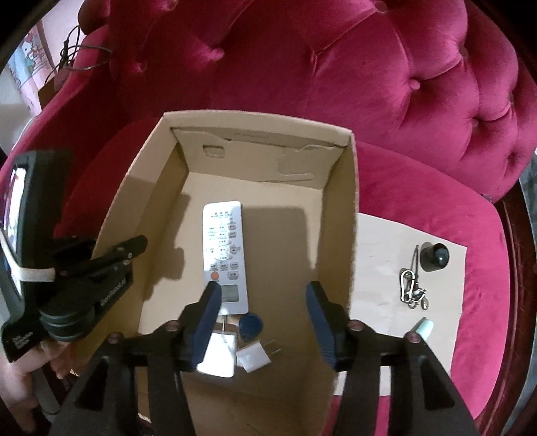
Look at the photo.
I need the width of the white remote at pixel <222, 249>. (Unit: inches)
That'd be about 1.9 in.
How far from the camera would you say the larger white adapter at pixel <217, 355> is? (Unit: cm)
It's 18.4 cm away.
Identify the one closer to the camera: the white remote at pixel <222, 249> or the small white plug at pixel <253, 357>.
The small white plug is nearer.
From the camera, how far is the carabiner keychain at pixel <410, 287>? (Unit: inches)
8.7 in, roughly.
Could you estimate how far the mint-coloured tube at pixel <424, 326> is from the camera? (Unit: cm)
20.1 cm or so.
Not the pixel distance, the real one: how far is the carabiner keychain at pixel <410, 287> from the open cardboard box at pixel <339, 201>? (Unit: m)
Close to 0.163 m.
